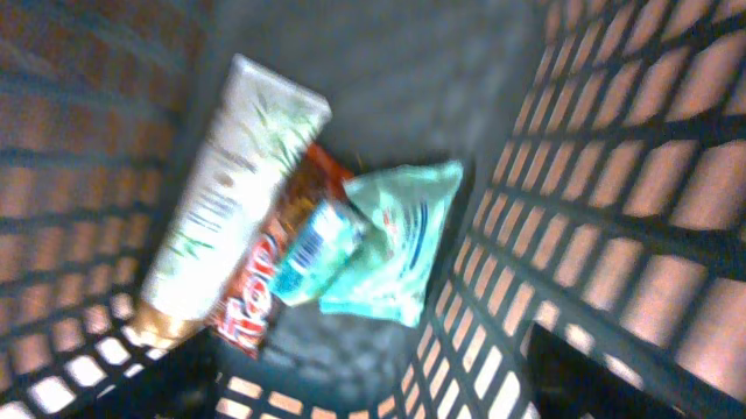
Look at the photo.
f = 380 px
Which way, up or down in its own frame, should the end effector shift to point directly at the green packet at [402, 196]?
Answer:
down
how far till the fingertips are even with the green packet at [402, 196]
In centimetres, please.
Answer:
about 17.3 centimetres
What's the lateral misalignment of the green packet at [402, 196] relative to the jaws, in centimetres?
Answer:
2.0 centimetres to the right
